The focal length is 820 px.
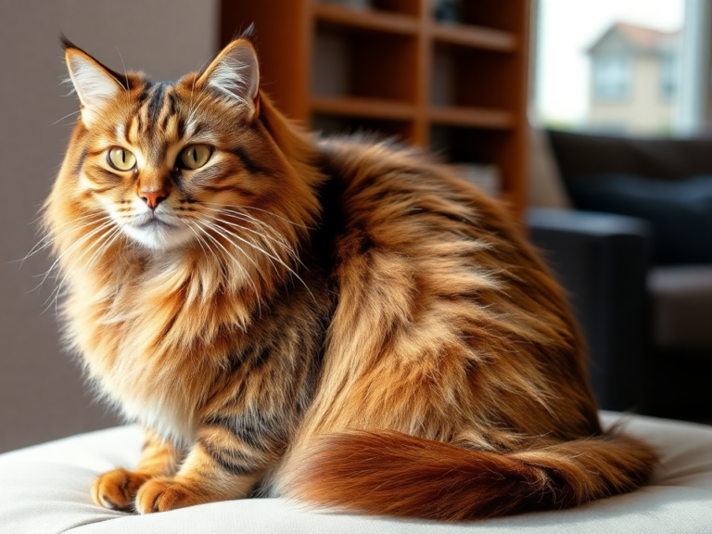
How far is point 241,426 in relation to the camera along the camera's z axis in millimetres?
1015

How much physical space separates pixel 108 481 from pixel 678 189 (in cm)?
271

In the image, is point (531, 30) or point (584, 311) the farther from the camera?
point (531, 30)

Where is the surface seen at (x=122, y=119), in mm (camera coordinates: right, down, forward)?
(-303, -192, 1048)

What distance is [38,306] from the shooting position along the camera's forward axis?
1785mm

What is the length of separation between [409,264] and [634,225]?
5.41 feet

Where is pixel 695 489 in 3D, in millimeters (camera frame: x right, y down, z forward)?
(430, 282, 1059)

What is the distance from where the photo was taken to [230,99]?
1063 mm

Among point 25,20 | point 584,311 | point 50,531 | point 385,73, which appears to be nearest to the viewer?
point 50,531

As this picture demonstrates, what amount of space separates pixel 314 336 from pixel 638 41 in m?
3.93

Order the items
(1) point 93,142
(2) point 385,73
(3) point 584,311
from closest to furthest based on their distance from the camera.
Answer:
(1) point 93,142
(3) point 584,311
(2) point 385,73

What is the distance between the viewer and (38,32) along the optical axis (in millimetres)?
1717

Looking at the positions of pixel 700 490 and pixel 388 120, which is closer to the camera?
pixel 700 490

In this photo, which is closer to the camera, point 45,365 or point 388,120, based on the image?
point 45,365

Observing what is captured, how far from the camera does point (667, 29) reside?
180 inches

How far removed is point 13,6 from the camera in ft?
5.48

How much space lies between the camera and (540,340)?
1.07 meters

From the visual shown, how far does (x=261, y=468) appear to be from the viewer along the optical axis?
103 centimetres

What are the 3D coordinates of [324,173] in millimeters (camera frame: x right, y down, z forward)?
(-46, -137, 1199)

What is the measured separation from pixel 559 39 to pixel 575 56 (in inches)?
6.2

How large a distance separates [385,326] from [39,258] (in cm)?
107

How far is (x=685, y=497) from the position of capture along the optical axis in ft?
3.35

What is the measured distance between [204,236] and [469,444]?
42 centimetres
